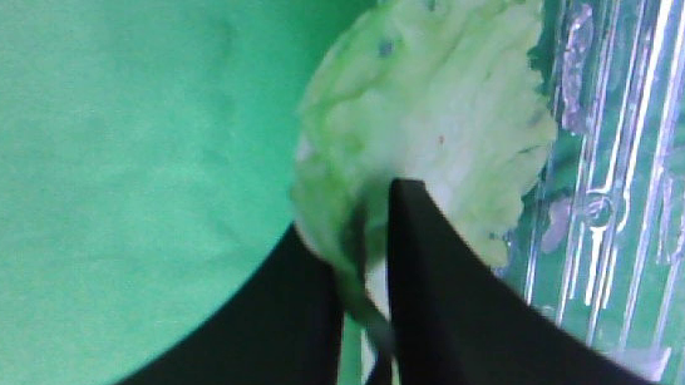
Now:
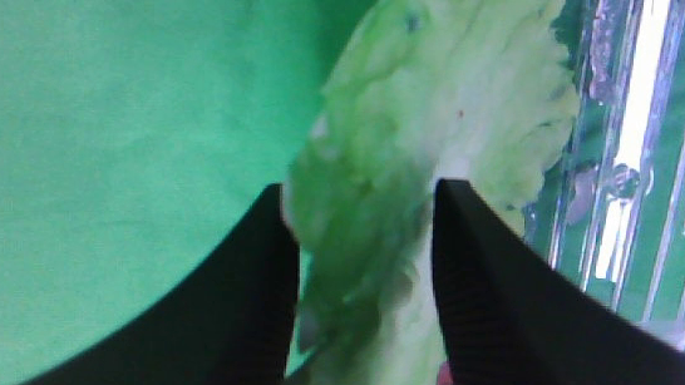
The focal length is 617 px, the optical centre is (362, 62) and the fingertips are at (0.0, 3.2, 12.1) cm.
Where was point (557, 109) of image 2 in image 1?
[535, 136]
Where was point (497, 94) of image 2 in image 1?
[479, 122]
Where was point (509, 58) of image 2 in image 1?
[491, 86]
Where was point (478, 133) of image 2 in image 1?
[461, 160]
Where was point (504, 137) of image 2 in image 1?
[487, 164]
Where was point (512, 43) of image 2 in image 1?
[494, 72]
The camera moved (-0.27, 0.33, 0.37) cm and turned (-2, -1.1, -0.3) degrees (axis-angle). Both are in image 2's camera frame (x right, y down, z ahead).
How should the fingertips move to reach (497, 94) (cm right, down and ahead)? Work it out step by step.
Same point in image 1: (479, 122)
Lens distortion: small
Corrected for the turn = (479, 122) rotated by (2, 1.1, 0.3) degrees = (491, 101)
Parallax in y = 101 - 94 = 7 px, too small to triangulate
Estimated depth: about 13.7 cm
Right of the camera = (x - centre x) * depth / focal length = (497 - 362) * 13.7 / 617 = 3.0 cm
Down from the camera = (y - centre y) * depth / focal length = (94 - 62) * 13.7 / 617 = 0.7 cm
Offset = (right, down, depth) - fingertips = (3.0, 0.7, 13.7) - (0.0, 3.2, 12.1) = (3.0, -2.5, 1.6) cm
Between the fingers? no
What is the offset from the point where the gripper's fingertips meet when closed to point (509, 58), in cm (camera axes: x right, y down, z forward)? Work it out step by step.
Same point in image 1: (491, 86)
Lens distortion: small
Corrected for the turn = (491, 86) rotated by (2, 1.1, 0.3) degrees = (503, 65)
Parallax in y = 65 - 58 = 7 px, too small to triangulate
Estimated depth: about 13.7 cm
Right of the camera = (x - centre x) * depth / focal length = (509 - 362) * 13.7 / 617 = 3.3 cm
Down from the camera = (y - centre y) * depth / focal length = (58 - 62) * 13.7 / 617 = -0.1 cm
Offset = (right, down, depth) - fingertips = (3.3, -0.1, 13.7) - (0.0, 3.2, 12.1) = (3.3, -3.3, 1.6) cm
Between the fingers? no
